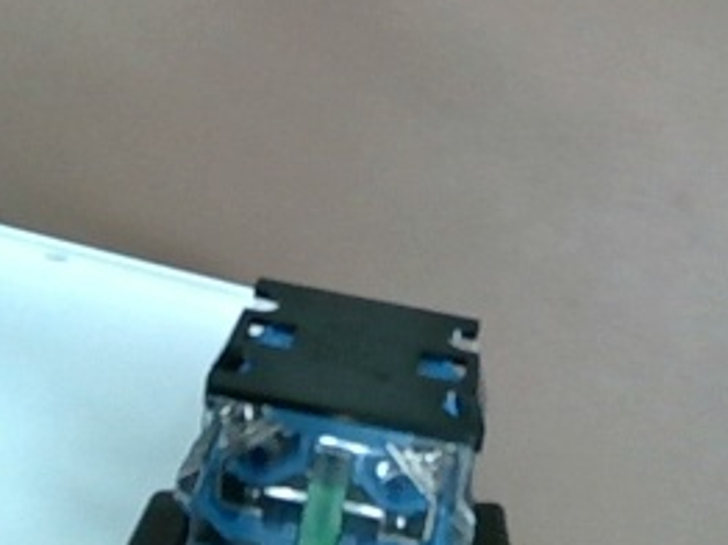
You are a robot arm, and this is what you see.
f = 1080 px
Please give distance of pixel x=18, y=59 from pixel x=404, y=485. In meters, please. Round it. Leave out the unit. 0.43
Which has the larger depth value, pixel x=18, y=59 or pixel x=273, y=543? pixel x=18, y=59
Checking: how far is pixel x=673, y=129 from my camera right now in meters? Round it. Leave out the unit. 0.47
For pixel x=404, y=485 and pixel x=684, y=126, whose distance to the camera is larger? pixel x=684, y=126
